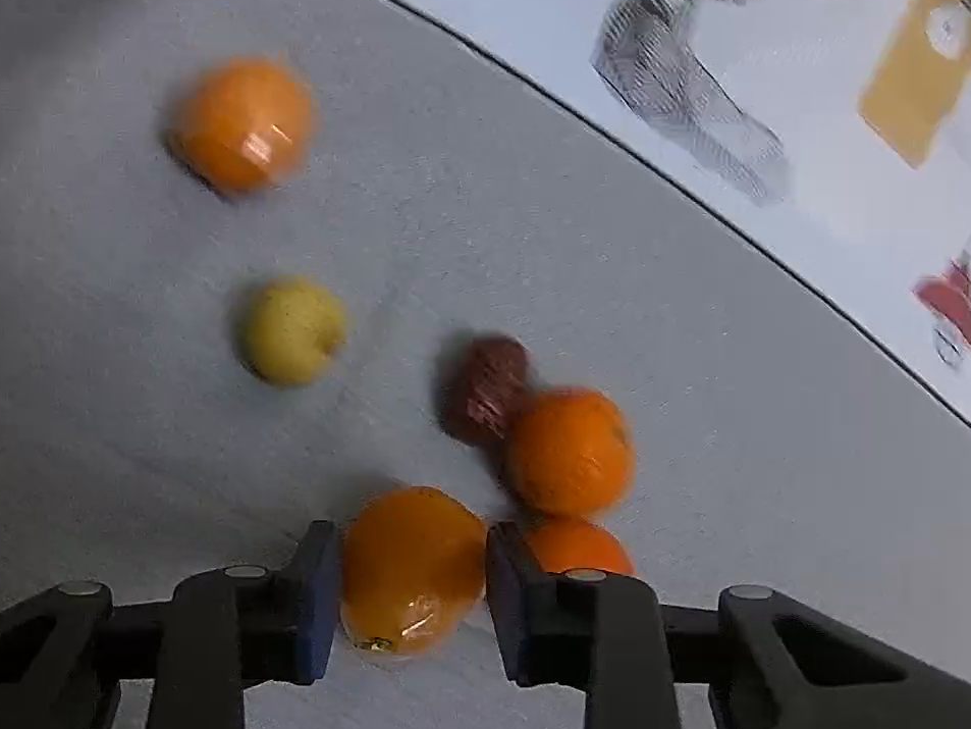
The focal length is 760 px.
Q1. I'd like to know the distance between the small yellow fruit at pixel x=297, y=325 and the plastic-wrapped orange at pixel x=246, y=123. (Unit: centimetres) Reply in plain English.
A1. It's about 5.8cm.

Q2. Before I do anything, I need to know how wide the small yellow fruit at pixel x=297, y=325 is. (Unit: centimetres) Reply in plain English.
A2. Just about 2.4cm.

